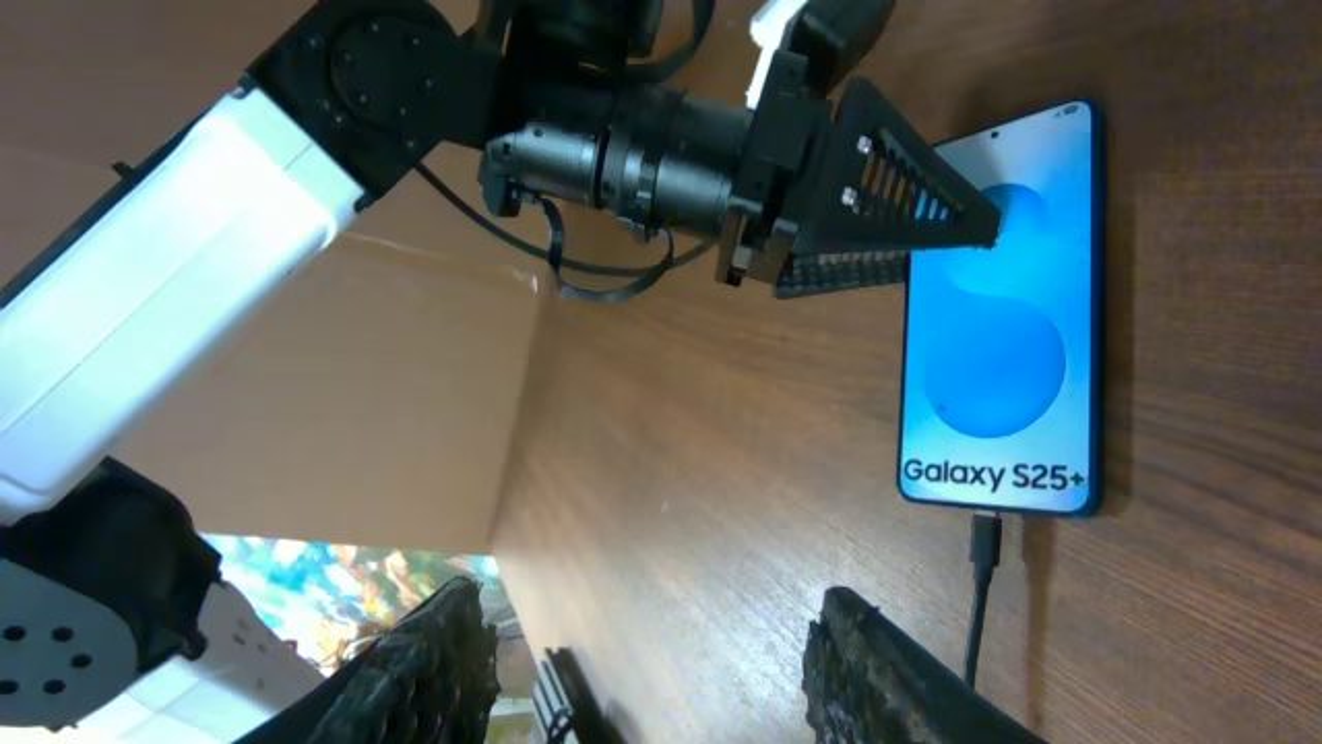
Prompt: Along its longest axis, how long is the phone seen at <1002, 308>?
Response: 16.0 cm

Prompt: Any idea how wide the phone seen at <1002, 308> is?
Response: 8.1 cm

